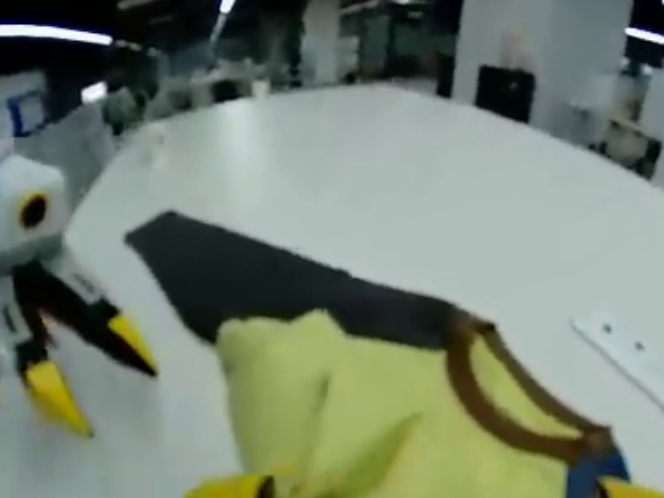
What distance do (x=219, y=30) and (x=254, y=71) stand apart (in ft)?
2.942

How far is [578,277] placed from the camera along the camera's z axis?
32.9 cm

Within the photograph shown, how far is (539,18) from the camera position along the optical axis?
6.207 ft

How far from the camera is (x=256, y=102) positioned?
1434mm

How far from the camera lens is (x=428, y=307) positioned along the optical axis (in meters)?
0.291

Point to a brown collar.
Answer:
[506,393]

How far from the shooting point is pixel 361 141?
76.8 cm

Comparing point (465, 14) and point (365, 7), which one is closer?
point (465, 14)

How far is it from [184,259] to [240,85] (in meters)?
5.339

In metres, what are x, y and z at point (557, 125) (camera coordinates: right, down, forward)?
(1.575, -0.989, 2.261)

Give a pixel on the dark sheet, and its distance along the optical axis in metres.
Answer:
(286,287), 0.337 metres

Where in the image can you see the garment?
[374, 490]

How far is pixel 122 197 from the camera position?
0.636 meters

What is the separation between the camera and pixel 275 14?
15.465ft

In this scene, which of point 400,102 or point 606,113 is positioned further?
point 606,113

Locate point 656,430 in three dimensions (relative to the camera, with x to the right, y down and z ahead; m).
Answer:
(0.227, 0.125, 0.164)

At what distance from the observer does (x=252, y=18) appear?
15.293 feet

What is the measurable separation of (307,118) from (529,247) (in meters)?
0.812

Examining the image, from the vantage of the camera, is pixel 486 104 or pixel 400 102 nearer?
pixel 400 102

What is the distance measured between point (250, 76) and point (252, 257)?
5436 millimetres
